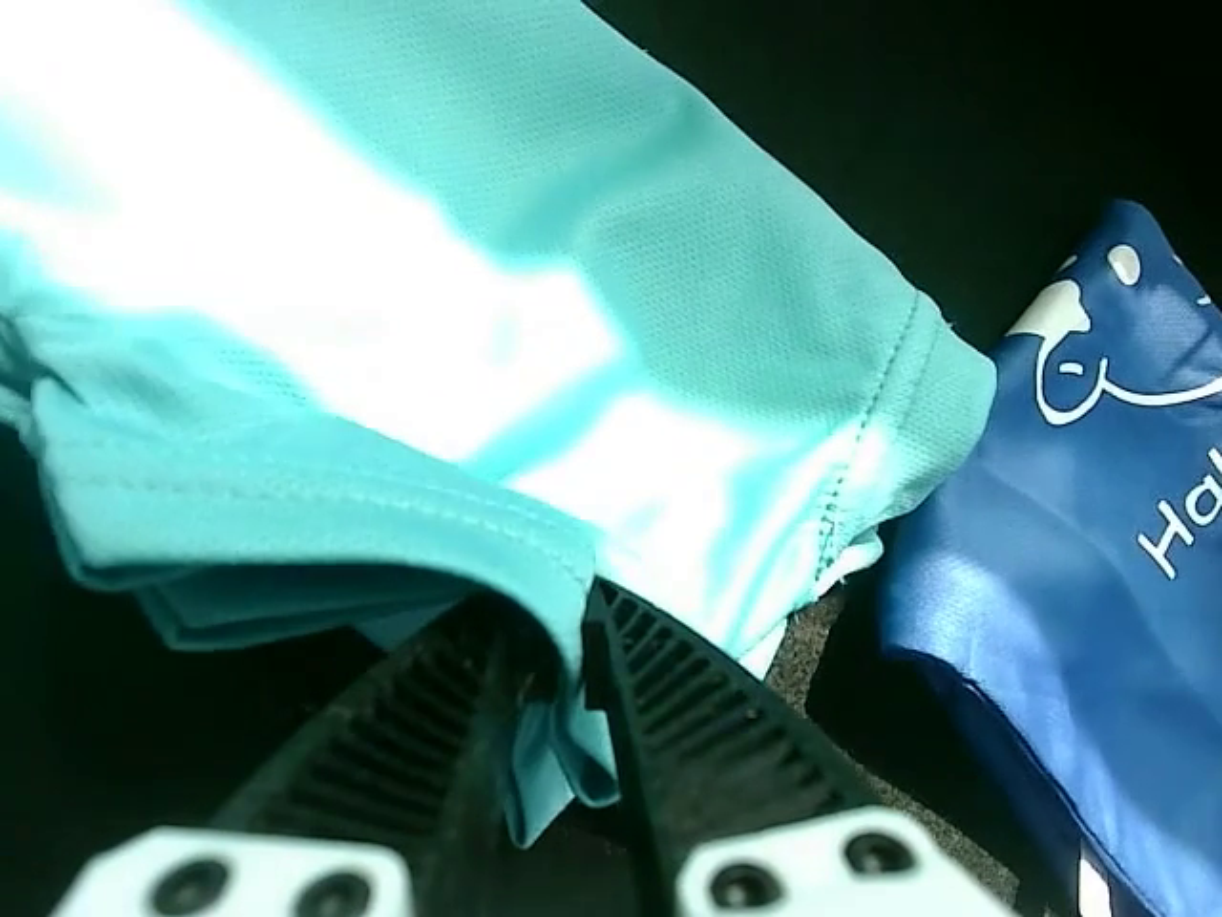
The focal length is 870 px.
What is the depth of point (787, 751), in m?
0.092
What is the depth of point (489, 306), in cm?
17.3
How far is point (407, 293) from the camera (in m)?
0.168
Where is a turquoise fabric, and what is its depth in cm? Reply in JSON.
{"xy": [382, 289], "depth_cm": 16.6}
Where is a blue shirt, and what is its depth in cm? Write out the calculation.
Pixel: (1089, 554)
Edges: (1049, 283), (1049, 854)
Apparent size = 854 - 283 = 571 px
Real size: about 14.0 cm
Depth = focal length * real size / apparent size = 870 * 14.0 / 571 = 21.3 cm
